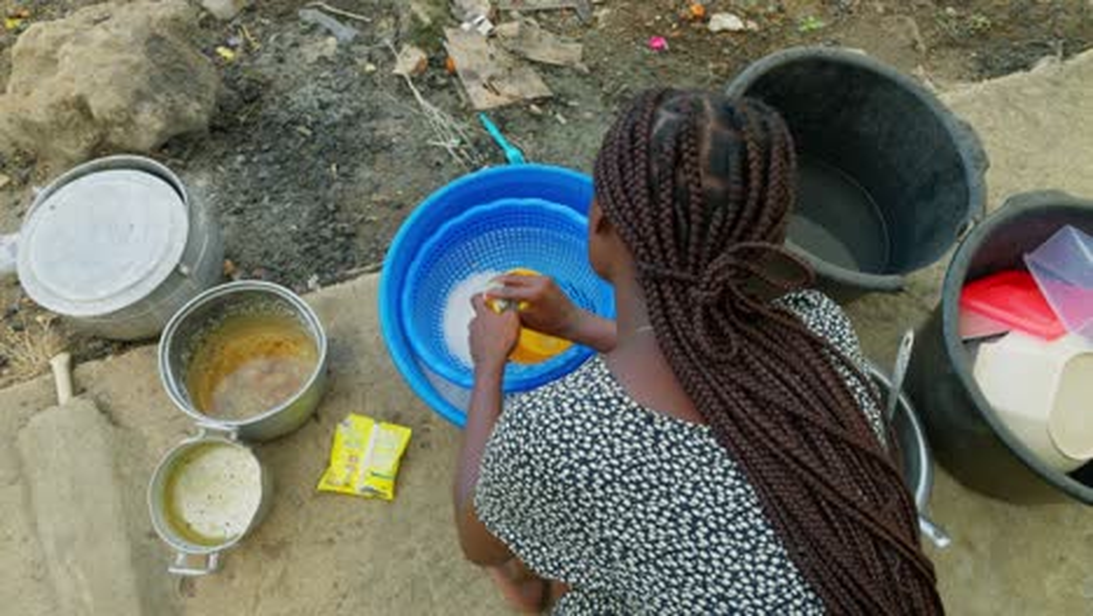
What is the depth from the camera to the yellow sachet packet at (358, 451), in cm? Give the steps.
Edges: (373, 418), (352, 495)
Real size parallel to the image plane ≈ 22.0 cm
Apparent size = √((373 − 352)² + (495 − 418)²) = 80 px
Focal length ≈ 820 px
Depth = focal length × real size ÷ apparent size = 820 × 22.0 ÷ 80 = 225.5 cm
